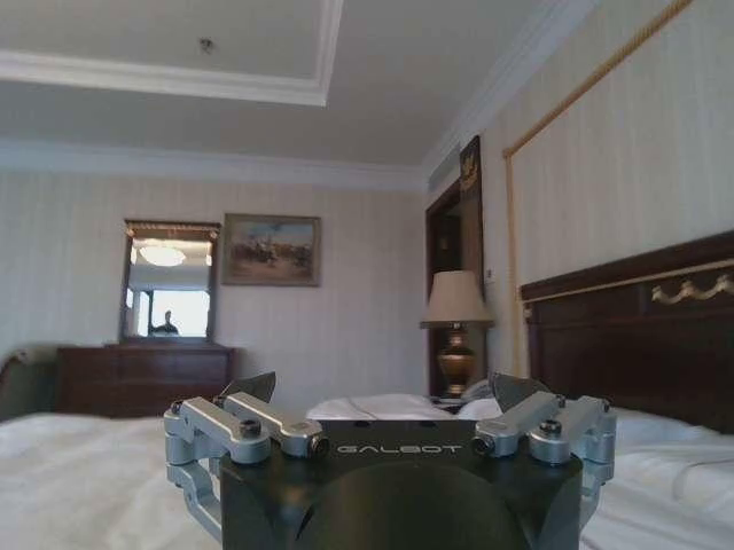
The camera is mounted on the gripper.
<question>depth of the point at 279,144
Write numbers in words.</question>
<answer>three hundred sixty-one centimetres</answer>
<question>depth check: the point at 655,156 vs the point at 262,37, which is farther</question>
<answer>the point at 262,37</answer>
<question>Need depth of the point at 255,280 from the camera. Write numbers in words.</question>
<answer>three hundred seventy-four centimetres</answer>
<question>The point at 194,299 is further than the point at 124,448 by how much? Write numbers in words.</question>
<answer>two hundred forty-eight centimetres</answer>
<question>What depth would a depth sensor at the camera report for the point at 146,256? Write numbers in words.</question>
<answer>three hundred sixty centimetres</answer>
<question>How far is it from the point at 655,156 over to the point at 279,144? Write numbers in words.</question>
<answer>two hundred seventy-six centimetres</answer>
